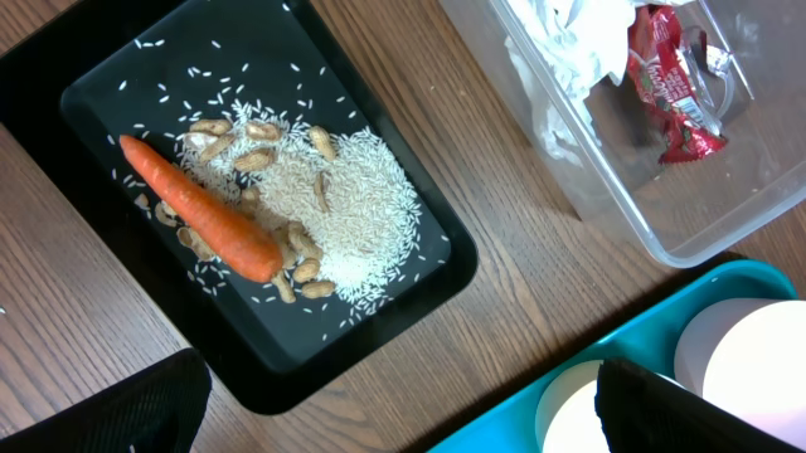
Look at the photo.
Seen from the wrist camera, the black tray at (x=59, y=54) sits off the gripper axis vertically, at 0.058 metres up.
Seen from the wrist camera, the red wrapper sits off the gripper axis vertically, at 0.051 metres up.
With the gripper as reference, the red wrapper sits to the right.
Relative to the gripper, the black tray at (x=59, y=54) is on the left.
The left/right displacement of the carrot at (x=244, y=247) relative to the tool tip is 0.102 metres left.
The axial distance from the jaws to the black tray at (x=59, y=54) is 0.201 metres.
